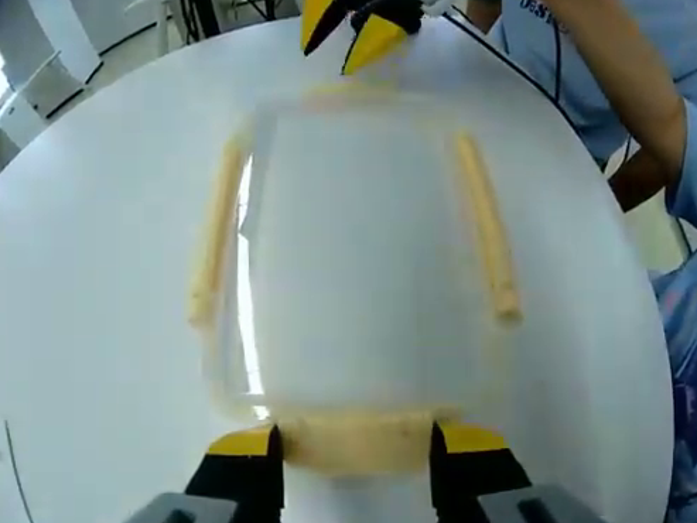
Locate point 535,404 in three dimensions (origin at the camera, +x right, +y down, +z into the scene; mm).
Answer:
(92, 68, 112)

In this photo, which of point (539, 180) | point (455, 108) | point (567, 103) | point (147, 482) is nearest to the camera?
point (147, 482)

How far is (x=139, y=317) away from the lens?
5.30 inches

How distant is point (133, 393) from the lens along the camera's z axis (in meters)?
0.117

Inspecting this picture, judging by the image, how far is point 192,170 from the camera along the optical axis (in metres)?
0.174

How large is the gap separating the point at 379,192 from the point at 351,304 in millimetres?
64

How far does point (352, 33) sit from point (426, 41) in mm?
78

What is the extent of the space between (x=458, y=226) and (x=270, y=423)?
0.135 meters

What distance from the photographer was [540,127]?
191mm

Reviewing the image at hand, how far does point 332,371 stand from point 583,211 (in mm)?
194

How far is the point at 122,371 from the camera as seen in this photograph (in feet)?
0.401

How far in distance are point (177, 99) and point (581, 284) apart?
1.144ft

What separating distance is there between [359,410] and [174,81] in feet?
1.118

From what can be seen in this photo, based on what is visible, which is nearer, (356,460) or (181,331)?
(356,460)

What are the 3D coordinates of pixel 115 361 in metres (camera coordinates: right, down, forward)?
(-0.134, 0.053, 0.124)

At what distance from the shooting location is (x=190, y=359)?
12.6 cm

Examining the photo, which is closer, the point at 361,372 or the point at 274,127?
the point at 361,372

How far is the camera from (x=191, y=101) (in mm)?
211

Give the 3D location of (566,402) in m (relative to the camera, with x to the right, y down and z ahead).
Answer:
(0.114, 0.070, 0.111)

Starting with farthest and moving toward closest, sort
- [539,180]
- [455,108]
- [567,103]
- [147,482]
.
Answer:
1. [567,103]
2. [455,108]
3. [539,180]
4. [147,482]

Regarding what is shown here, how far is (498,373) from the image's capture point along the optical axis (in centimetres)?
12.0

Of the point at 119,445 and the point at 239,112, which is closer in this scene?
the point at 119,445

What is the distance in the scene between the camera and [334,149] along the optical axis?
17.4 cm
